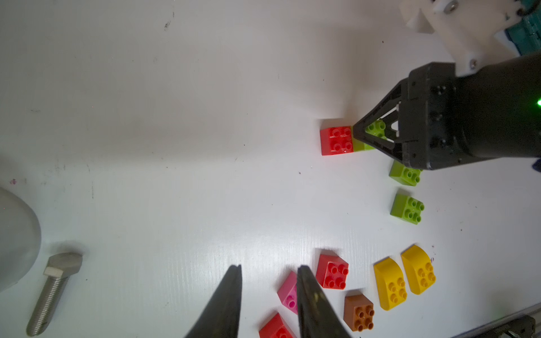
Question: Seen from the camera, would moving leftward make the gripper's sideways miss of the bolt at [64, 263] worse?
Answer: No

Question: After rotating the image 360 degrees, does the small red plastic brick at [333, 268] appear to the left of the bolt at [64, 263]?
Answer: No

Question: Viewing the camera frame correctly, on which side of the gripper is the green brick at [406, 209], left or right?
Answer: Right

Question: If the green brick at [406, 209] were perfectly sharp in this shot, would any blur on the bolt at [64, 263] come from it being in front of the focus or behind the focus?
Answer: In front of the focus

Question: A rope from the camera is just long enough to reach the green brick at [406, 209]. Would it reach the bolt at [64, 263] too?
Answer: Yes

